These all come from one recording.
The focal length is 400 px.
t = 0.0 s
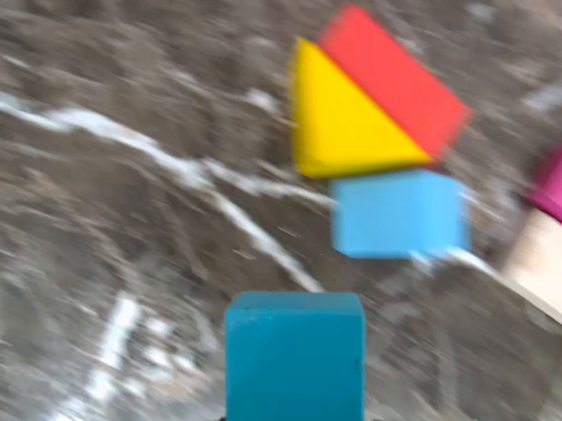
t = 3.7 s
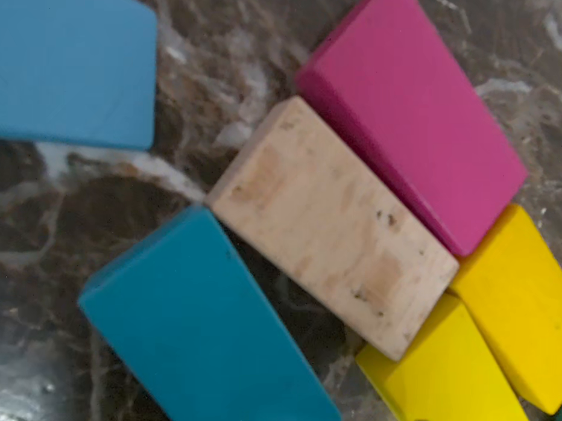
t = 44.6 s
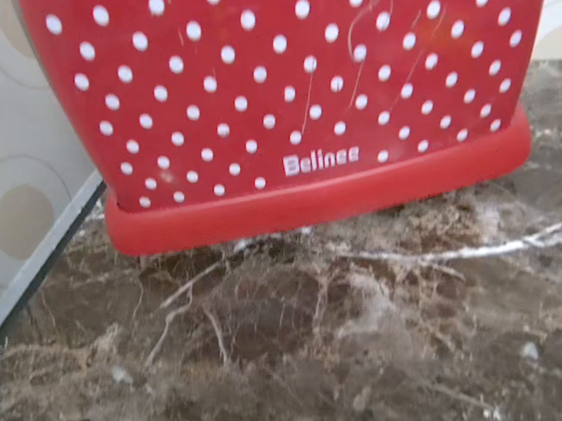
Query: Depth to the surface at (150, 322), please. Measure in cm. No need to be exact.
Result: 24cm
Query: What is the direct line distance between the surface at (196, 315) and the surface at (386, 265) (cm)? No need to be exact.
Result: 11cm
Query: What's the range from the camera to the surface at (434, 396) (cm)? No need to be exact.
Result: 18cm
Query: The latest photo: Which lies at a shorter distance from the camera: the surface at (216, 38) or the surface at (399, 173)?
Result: the surface at (216, 38)
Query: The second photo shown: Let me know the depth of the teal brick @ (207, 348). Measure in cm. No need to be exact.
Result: 8cm
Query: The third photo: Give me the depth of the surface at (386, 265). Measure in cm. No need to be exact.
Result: 24cm
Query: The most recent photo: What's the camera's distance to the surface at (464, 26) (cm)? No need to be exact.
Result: 19cm
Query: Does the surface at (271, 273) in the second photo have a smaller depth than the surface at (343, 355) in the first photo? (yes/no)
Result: no
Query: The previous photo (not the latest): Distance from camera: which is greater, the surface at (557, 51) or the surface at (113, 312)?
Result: the surface at (557, 51)
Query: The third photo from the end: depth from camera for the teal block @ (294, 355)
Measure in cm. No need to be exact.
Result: 8cm
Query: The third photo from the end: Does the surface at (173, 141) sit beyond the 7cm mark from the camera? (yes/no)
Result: yes
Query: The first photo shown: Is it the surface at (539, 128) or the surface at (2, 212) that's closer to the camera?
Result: the surface at (2, 212)
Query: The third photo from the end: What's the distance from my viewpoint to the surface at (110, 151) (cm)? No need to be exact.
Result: 16cm
